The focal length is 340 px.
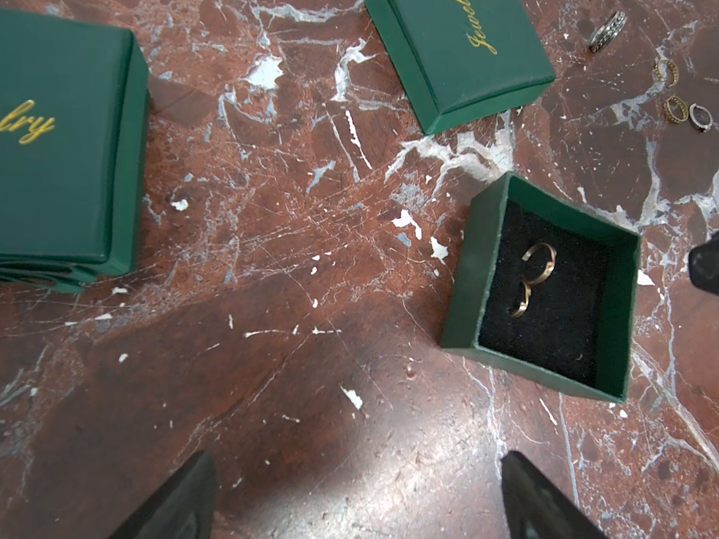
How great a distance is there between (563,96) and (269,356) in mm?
239

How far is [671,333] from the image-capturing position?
21.0cm

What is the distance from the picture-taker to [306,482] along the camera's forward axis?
145 millimetres

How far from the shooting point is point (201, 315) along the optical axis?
0.486 feet

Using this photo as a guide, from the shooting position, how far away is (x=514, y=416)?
0.174 metres

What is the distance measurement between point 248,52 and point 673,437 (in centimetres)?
31.0

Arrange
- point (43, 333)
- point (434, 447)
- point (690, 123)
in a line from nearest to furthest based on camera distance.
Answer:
point (43, 333) < point (434, 447) < point (690, 123)

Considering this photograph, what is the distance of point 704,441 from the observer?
0.200 metres

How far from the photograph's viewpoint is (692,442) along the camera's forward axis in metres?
0.198

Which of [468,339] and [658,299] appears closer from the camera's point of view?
[468,339]

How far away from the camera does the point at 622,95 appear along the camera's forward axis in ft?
0.797

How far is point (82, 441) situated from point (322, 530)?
100 millimetres

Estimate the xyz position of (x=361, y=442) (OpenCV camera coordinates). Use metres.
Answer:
(0.001, 0.074, 0.154)

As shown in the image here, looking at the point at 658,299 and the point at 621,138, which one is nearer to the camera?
the point at 658,299

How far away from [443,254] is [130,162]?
5.71 inches

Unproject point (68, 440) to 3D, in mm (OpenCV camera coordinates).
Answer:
(-110, 61, 129)

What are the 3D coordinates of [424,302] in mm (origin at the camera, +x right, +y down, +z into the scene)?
(34, 16, 175)

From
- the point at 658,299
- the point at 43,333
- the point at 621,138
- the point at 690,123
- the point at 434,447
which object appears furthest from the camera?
the point at 690,123

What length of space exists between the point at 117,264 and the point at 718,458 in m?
0.329

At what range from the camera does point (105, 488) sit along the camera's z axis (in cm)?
12.8

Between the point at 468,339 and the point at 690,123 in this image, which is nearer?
the point at 468,339

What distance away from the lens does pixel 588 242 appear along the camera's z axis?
183mm

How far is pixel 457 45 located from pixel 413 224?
0.092 metres
